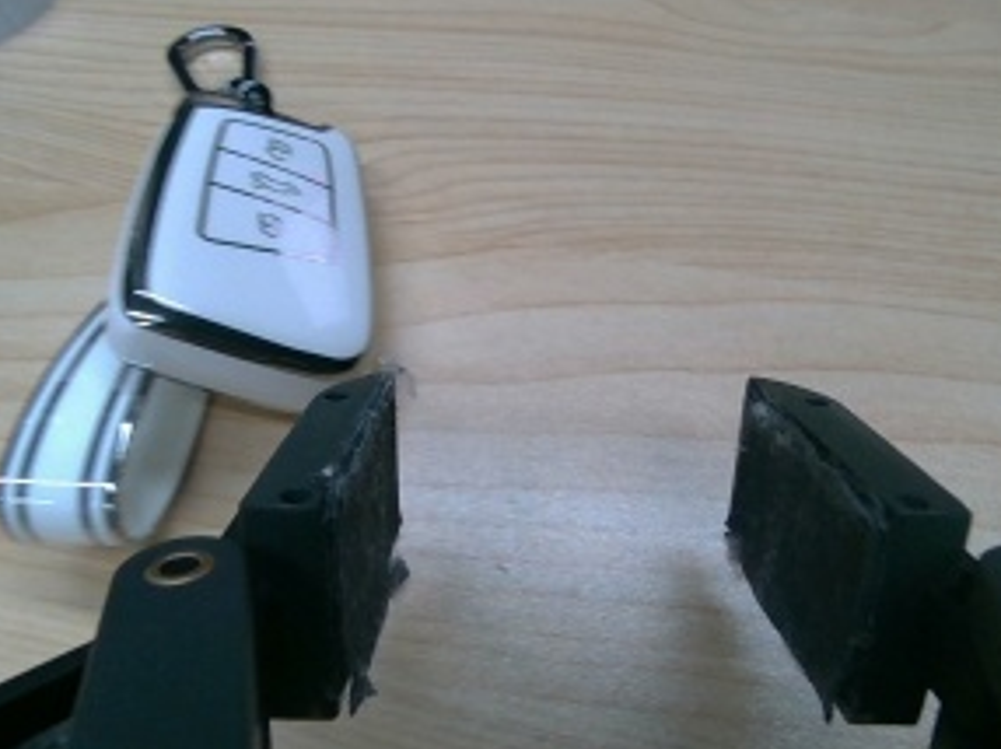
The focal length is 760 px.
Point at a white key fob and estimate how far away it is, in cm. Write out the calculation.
Pixel: (243, 285)
Opposite edges: (137, 187), (364, 246)
Apparent size = √((364 - 137)² + (246 - 187)²) = 235 px
Real size ≈ 3.7 cm
Depth = focal length · real size / apparent size = 760 · 3.7 / 235 = 12.0 cm
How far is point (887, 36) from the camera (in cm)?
19.2
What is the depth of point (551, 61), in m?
0.190
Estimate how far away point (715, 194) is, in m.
0.163
